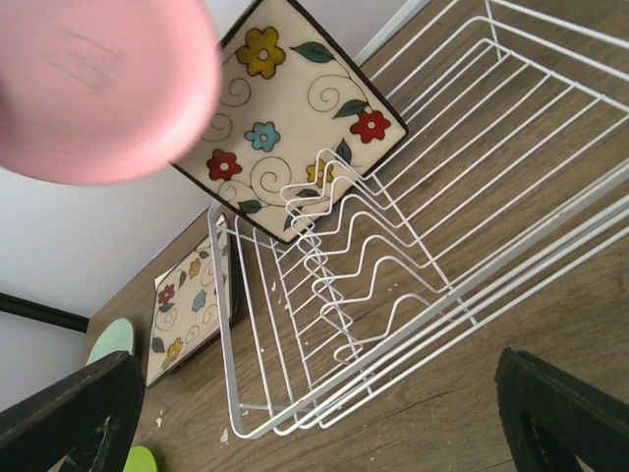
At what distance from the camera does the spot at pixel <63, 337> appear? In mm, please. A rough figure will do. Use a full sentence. The distance from the camera to the spot at pixel <63, 337> is 966 mm.
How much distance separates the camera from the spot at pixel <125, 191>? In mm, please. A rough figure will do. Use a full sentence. From the lens, the spot at pixel <125, 191> is about 755 mm away.
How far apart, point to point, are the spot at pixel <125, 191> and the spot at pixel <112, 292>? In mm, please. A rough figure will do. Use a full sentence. From the spot at pixel <125, 191> to the spot at pixel <112, 292> it is 333 mm.
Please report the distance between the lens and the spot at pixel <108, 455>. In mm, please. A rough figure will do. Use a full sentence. Measured from the camera, the spot at pixel <108, 455> is 81 mm away.
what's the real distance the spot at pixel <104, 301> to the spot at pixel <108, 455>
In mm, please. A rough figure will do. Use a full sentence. The distance from the spot at pixel <104, 301> to the spot at pixel <108, 455> is 1025 mm.
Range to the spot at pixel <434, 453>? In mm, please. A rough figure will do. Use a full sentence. The depth of the spot at pixel <434, 453> is 304 mm.
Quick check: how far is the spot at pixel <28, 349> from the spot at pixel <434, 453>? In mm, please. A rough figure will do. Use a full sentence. The distance of the spot at pixel <28, 349> from the spot at pixel <434, 453> is about 965 mm.
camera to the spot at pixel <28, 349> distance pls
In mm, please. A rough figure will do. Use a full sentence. Along the camera's viewing axis, the spot at pixel <28, 349> is 887 mm out.
